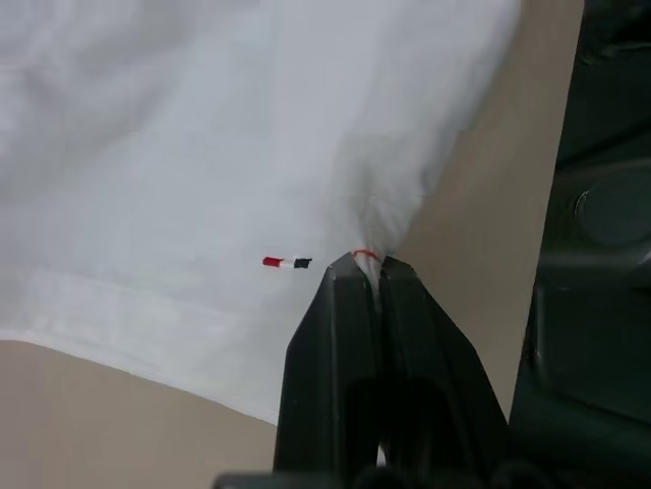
> For point column 166, row 351 and point column 614, row 243, which is farther from the camera?
(A) point column 166, row 351
(B) point column 614, row 243
B
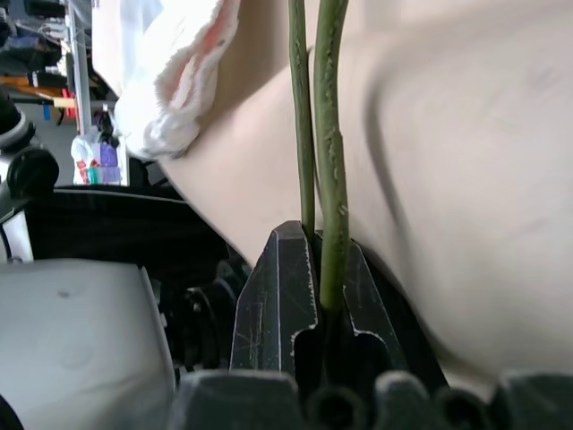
> For point column 499, row 180 and point column 194, row 305, which is farther from the camera?
(A) point column 194, row 305
(B) point column 499, row 180
A
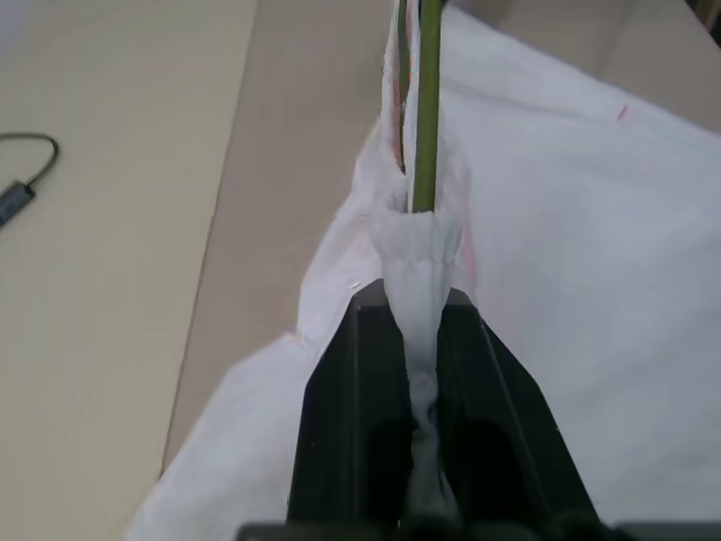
> For point column 488, row 95 and point column 193, row 493, which is farther from the camera?
(A) point column 488, row 95
(B) point column 193, row 493
A
